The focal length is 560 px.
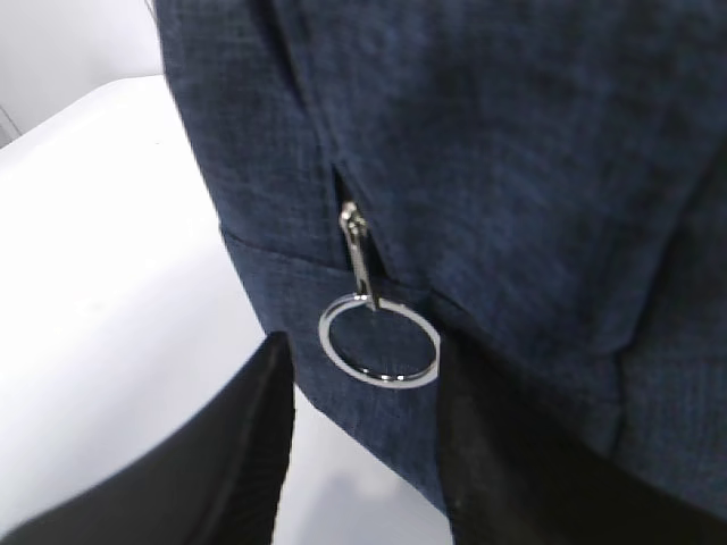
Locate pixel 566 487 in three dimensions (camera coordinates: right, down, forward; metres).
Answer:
(0.024, 0.028, 0.066)

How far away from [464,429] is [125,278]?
27.8cm

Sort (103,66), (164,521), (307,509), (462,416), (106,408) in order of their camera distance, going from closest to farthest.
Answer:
(164,521)
(462,416)
(307,509)
(106,408)
(103,66)

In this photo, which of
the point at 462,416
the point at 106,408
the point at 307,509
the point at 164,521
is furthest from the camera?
the point at 106,408

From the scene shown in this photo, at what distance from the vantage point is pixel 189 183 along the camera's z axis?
0.40 meters

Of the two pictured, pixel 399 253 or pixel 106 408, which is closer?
pixel 399 253

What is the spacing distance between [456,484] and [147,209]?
0.33m

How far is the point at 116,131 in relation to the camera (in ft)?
1.71

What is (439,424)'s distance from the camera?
11.8 cm

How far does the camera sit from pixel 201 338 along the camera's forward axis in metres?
0.27

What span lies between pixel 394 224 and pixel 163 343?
205 mm

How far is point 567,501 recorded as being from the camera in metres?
0.06

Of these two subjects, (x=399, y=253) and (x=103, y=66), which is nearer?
(x=399, y=253)

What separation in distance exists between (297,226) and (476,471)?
60 mm

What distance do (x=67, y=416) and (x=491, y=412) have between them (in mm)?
232

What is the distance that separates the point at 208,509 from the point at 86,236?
0.36 meters

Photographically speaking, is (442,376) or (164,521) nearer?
(164,521)

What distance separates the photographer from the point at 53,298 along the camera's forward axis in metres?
0.33

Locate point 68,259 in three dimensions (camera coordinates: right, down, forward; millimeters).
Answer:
(-191, 5, 361)

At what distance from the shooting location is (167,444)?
0.261 ft

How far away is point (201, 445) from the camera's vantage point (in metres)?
0.08

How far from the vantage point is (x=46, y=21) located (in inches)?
25.45

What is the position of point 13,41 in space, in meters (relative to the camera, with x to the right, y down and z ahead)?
(-0.441, -0.263, 0.701)
